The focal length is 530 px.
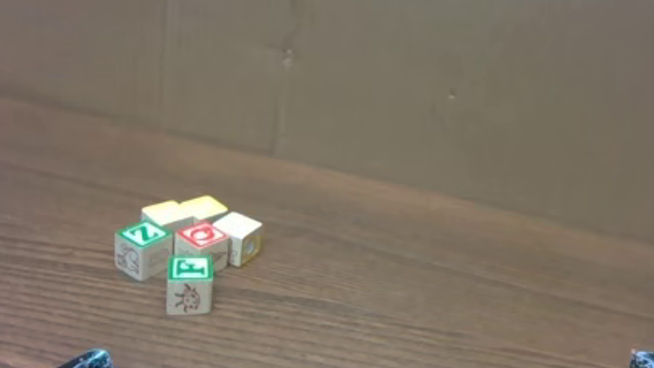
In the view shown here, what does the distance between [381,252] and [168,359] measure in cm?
22.0

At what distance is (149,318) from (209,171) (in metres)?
0.244

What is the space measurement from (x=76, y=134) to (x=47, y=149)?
0.165 ft

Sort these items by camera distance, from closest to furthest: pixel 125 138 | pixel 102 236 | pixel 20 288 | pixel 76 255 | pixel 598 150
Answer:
pixel 20 288 → pixel 76 255 → pixel 102 236 → pixel 598 150 → pixel 125 138

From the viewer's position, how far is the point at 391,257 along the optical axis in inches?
19.18

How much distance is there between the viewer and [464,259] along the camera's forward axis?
1.649 feet

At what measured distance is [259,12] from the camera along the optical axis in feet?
1.953

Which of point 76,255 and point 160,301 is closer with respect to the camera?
point 160,301

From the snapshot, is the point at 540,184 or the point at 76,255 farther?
the point at 540,184

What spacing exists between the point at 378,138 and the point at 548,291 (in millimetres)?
259

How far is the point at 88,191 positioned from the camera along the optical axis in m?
0.513

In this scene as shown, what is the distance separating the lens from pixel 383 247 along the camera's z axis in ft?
1.639

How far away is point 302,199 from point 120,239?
21.1 cm

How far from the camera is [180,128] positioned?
2.205ft

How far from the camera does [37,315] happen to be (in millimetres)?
358

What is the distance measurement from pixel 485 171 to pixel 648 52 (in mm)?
212

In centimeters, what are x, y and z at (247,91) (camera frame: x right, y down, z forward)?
(-9.3, -11.0, 63.4)

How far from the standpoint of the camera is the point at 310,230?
0.509 metres

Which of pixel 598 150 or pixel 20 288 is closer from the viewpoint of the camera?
pixel 20 288

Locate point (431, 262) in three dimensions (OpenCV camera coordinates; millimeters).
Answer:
(100, 74, 488)

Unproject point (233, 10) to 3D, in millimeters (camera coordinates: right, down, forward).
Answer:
(-104, -196, 601)

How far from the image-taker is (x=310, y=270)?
0.450 m

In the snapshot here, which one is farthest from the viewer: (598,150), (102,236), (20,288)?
(598,150)
